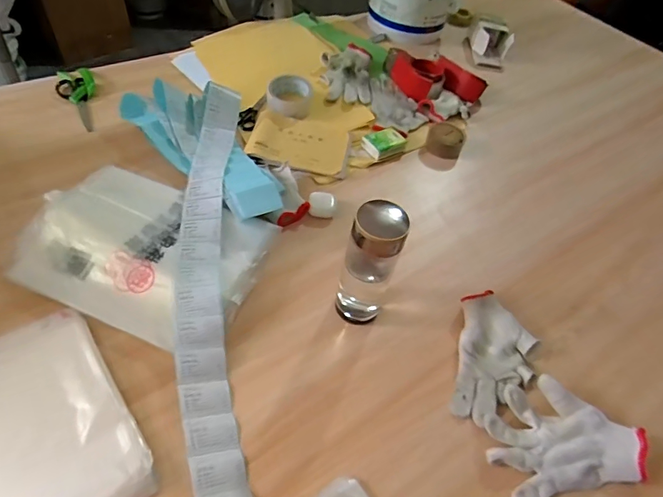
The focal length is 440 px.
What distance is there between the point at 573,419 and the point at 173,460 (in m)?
0.476

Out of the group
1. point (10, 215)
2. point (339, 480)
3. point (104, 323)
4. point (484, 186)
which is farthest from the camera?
point (484, 186)

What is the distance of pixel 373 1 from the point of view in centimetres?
111.3

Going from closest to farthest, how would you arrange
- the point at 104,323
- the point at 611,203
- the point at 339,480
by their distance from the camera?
the point at 339,480 < the point at 104,323 < the point at 611,203

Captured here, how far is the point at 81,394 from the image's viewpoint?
50.5cm

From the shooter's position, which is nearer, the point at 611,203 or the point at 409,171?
the point at 409,171

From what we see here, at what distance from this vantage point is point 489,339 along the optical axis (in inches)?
23.95

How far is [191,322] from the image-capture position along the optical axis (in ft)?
1.826

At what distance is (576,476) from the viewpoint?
0.511 metres

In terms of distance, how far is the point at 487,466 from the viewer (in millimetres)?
517

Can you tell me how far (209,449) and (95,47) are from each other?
2.402m

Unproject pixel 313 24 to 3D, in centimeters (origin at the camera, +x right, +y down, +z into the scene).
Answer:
(-4.4, -56.5, 111.0)

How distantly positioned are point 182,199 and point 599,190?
38.05 inches

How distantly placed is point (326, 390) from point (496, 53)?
98.5cm

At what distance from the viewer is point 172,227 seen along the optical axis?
2.117 ft

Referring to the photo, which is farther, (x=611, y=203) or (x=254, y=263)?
(x=611, y=203)

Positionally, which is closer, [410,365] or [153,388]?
[153,388]

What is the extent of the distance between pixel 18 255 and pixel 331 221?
45.4cm

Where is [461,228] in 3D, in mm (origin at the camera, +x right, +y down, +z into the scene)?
(221, -33, 750)

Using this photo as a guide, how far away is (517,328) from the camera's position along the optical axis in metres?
0.613

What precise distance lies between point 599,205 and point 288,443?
92.6cm

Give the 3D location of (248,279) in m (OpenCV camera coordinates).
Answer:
(-0.115, 0.043, 0.614)

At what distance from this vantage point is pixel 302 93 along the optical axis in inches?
34.95
